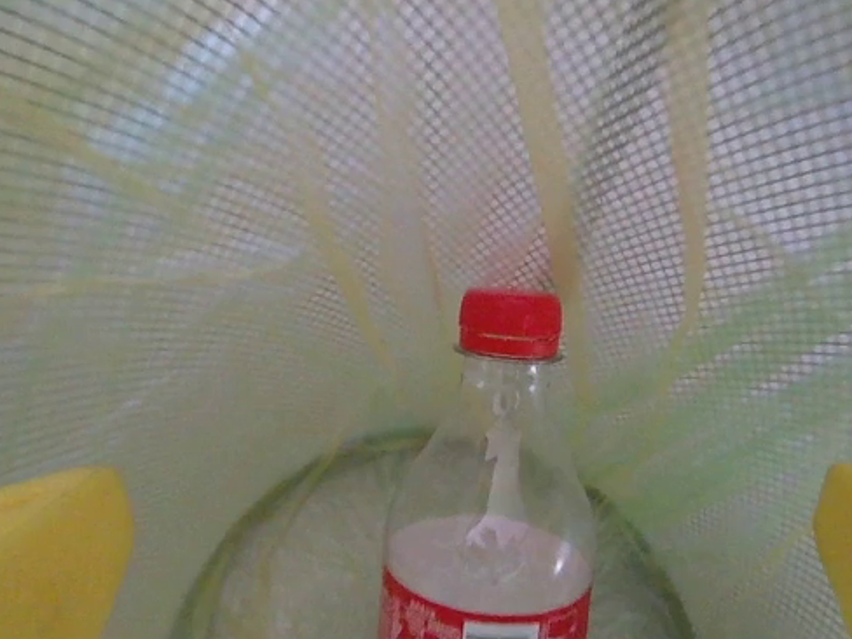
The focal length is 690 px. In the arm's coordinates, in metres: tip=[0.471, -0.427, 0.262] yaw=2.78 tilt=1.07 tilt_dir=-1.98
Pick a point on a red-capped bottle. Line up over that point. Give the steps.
Red-capped bottle: pixel (503, 433)
Going straight down, the gripper lands at: (438, 610)
Offset right in the image ≈ 0.018 m
Offset up in the image ≈ 0.044 m
Image right, in the arm's axes = (cos(yaw), sin(yaw)) = (cos(2.78), sin(2.78)) = (-0.935, 0.354)
Image up, in the arm's axes = (-sin(yaw), cos(yaw)) = (-0.354, -0.935)
Move = offset right × image right + offset up × image up = 0.018 × (-0.935, 0.354) + 0.044 × (-0.354, -0.935) = (-0.032, -0.035) m
New position = tip + move = (0.471, -0.427) + (-0.032, -0.035) = (0.439, -0.462) m
Length of the move = √((-0.032)² + (-0.035)²) = 0.047 m
Lined up before the move (within 0.02 m)? 0.047 ≥ 0.02, so no
